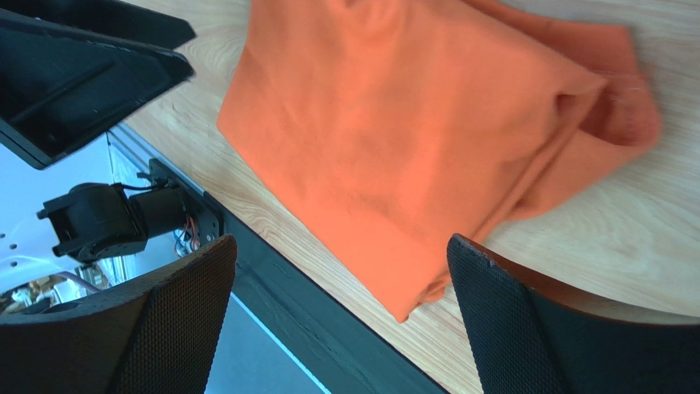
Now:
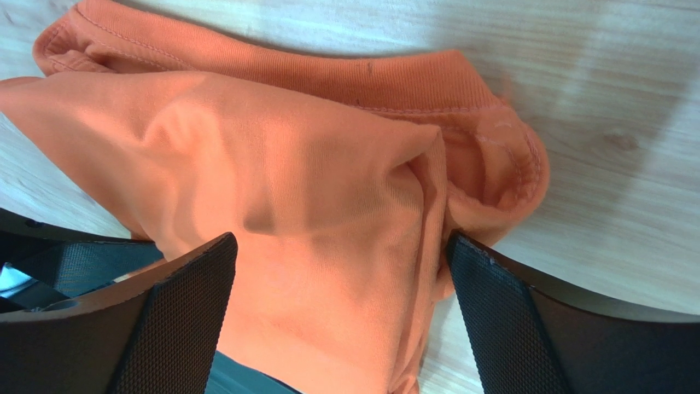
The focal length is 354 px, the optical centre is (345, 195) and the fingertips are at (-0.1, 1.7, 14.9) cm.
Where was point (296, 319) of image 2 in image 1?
[387, 200]
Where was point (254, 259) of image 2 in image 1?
[377, 141]
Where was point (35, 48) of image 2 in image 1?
out of view
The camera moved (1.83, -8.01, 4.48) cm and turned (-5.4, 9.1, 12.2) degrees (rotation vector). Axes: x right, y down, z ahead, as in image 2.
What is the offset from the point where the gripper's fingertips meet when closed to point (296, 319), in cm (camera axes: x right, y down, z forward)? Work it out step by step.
In image 1: (387, 200)
Lens distortion: small
Corrected for the turn = (387, 200) rotated by (5.4, -9.1, -12.2) degrees = (328, 164)
Disparity in y = 164 - 319 = -155 px
Pixels from centre = 164 - 195 = -31 px
Depth = (focal length × move down - pixels from centre × move ahead) / disparity = (354 × (-8.01) - (-31) × 4.48) / (-155) = (-2835.54 - (-138.88)) / (-155) = -2696.66 / (-155) = 17.4 cm
Right of the camera = (x - centre x) × depth / focal length = (296 - 345) × 17.4 / 354 = -2.4 cm
Down from the camera = (y - centre y) × depth / focal length = (319 - 195) × 17.4 / 354 = 6.1 cm
Offset = (right, down, depth) - fingertips = (-2.4, 6.1, 17.4) - (-0.1, 1.7, 14.9) = (-2.3, 4.4, 2.5) cm
Between the fingers? no
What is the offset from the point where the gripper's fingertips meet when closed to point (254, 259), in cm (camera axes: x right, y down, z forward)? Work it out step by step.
In image 1: (377, 141)
Lens distortion: small
Corrected for the turn = (377, 141) rotated by (5.4, -9.1, -12.2) degrees = (305, 107)
Disparity in y = 107 - 259 = -152 px
Pixels from centre = 107 - 195 = -88 px
Depth = (focal length × move down - pixels from centre × move ahead) / disparity = (354 × (-8.01) - (-88) × 4.48) / (-152) = (-2835.54 - (-394.24)) / (-152) = -2441.3 / (-152) = 16.1 cm
Right of the camera = (x - centre x) × depth / focal length = (254 - 345) × 16.1 / 354 = -4.1 cm
Down from the camera = (y - centre y) × depth / focal length = (259 - 195) × 16.1 / 354 = 2.9 cm
Offset = (right, down, depth) - fingertips = (-4.1, 2.9, 16.1) - (-0.1, 1.7, 14.9) = (-4.0, 1.2, 1.2) cm
Between the fingers? maybe
